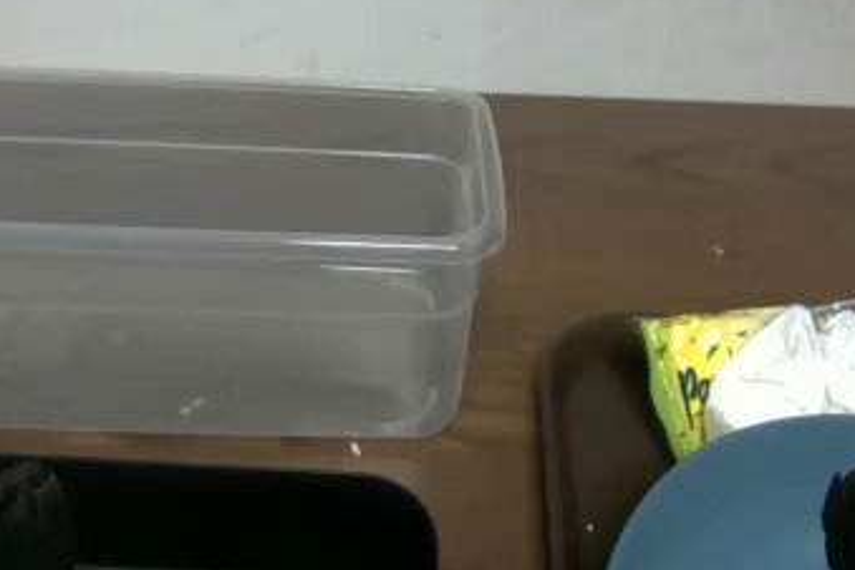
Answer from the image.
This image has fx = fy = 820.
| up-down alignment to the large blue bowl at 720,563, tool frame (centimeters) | down 13.8 |
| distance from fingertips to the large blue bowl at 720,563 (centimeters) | 19.8 |
